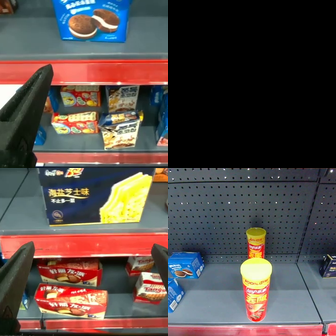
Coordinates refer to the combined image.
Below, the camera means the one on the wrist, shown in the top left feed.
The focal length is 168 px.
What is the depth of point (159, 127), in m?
0.530
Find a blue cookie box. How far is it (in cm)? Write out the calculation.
Location: (90, 12)
Opposite edges: (55, 14), (128, 14)
Span in the image = 128 − 55 = 73 px
Real span ≈ 10.9 cm
Distance = focal length × real span / span in the image = 168 × 10.9 / 73 = 25.1 cm
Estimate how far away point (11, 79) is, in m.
0.266
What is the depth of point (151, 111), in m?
0.640
